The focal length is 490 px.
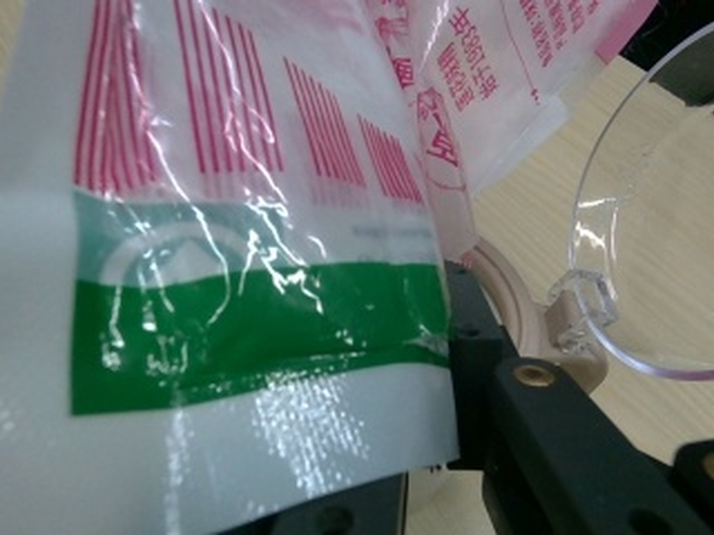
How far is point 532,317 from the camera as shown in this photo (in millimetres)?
141

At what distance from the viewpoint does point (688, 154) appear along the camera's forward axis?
0.130 metres

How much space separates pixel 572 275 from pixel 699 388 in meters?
0.168

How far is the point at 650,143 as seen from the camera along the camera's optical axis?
0.419ft

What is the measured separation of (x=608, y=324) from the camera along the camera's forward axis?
12.6 cm

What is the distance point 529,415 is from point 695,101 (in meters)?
0.107

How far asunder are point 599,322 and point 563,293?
1.6 centimetres

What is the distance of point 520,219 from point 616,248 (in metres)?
0.175

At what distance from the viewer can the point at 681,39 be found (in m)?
1.625

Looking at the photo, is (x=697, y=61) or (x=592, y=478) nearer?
(x=592, y=478)

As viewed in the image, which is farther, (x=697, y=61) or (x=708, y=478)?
(x=697, y=61)

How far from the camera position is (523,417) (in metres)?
0.061

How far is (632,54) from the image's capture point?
1.687m

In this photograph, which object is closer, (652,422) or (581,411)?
(581,411)

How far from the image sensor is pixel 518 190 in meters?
0.325

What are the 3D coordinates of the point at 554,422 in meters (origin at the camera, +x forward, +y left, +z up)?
(0.059, -0.025, -0.019)

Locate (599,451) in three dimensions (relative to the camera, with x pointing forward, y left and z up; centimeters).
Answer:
(5.4, -2.8, -2.1)
